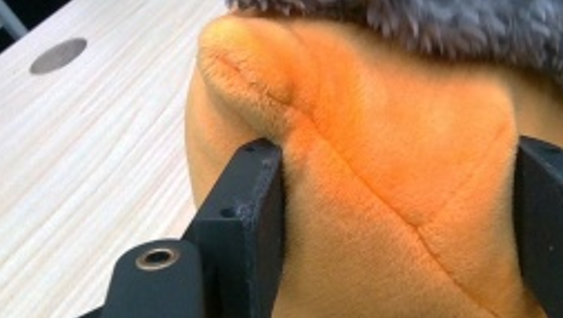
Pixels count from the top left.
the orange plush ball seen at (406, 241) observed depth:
8 cm.
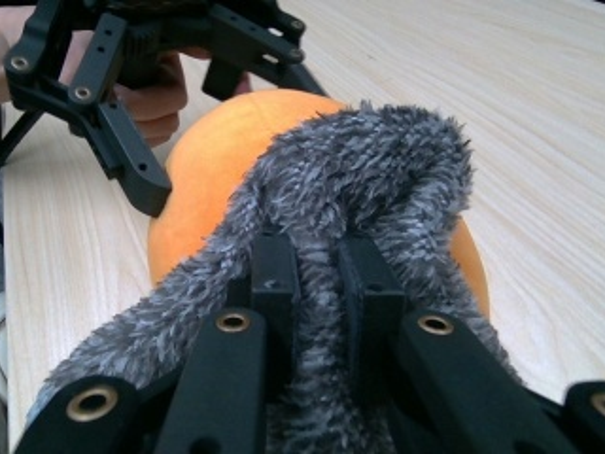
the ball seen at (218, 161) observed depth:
12 cm.
